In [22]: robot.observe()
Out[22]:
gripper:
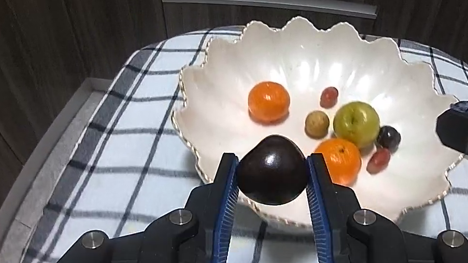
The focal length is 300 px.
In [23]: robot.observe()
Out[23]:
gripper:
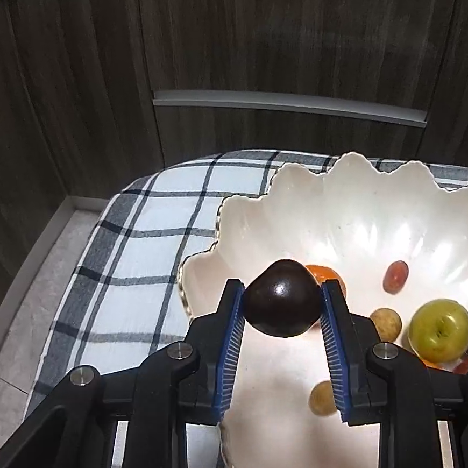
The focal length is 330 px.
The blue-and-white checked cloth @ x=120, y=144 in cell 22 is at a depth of 28.6cm.
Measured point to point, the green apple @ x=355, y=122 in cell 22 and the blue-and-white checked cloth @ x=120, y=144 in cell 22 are 24.5cm apart.
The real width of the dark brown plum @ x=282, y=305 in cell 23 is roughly 2.7cm.
